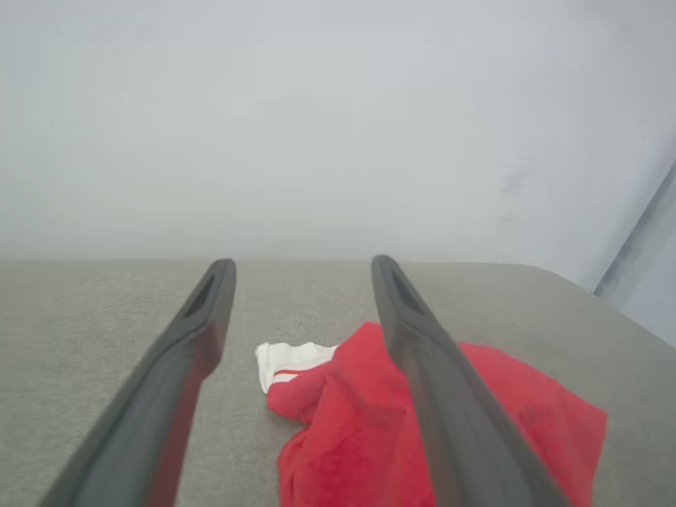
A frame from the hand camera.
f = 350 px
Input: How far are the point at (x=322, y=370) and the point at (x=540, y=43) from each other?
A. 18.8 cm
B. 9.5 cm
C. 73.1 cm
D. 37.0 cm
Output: C
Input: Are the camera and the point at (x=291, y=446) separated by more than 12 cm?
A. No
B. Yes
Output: B
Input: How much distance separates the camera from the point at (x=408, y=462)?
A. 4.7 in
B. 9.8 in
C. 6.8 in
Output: C
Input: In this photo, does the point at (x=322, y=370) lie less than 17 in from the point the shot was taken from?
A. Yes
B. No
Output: A
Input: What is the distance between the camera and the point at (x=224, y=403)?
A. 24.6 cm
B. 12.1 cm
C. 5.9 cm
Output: A
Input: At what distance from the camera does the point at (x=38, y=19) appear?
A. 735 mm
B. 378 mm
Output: B
